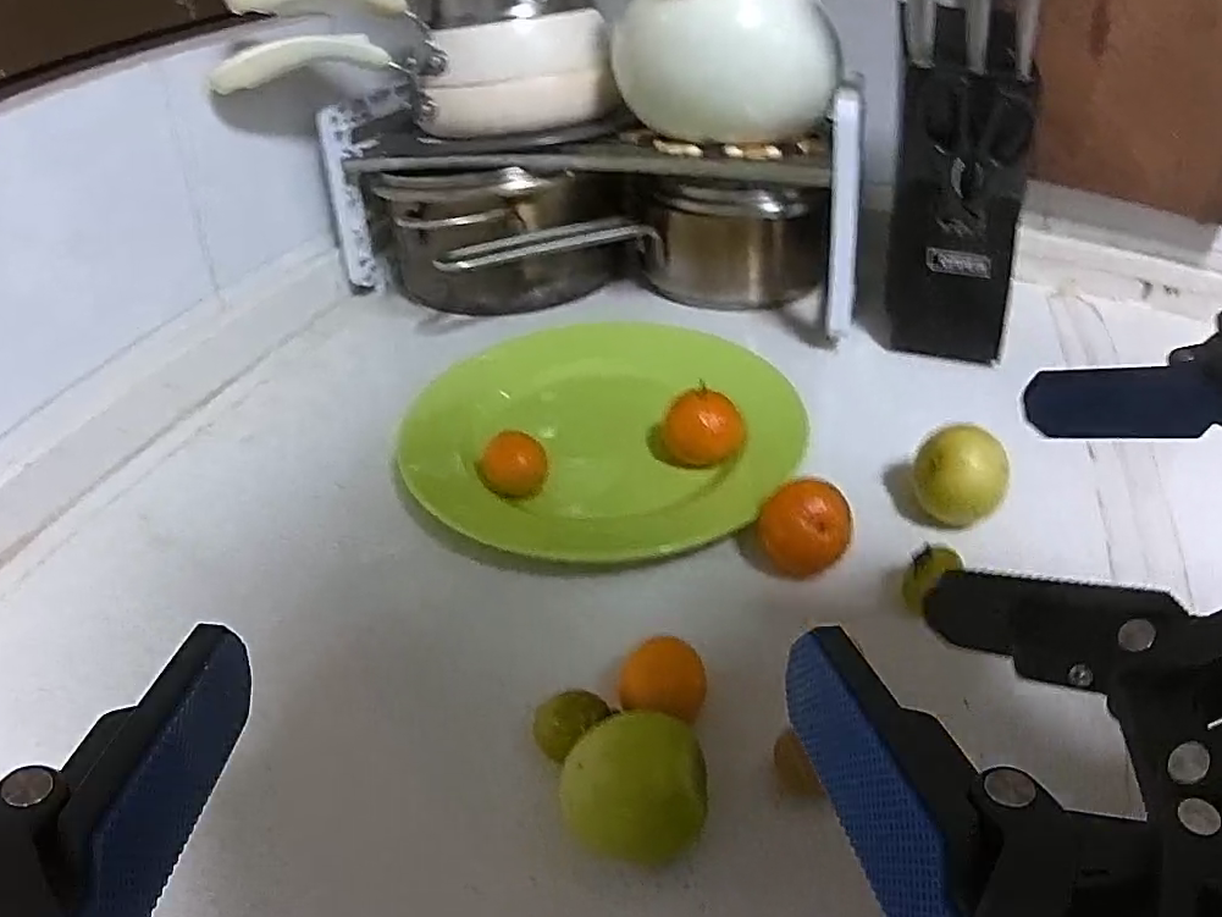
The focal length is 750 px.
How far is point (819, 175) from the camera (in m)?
0.411
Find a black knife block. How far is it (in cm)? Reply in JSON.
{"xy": [963, 127], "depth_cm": 35.7}
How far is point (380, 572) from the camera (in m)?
0.354
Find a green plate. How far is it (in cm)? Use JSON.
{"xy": [590, 391], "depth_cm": 45.9}
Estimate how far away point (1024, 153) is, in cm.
34.4
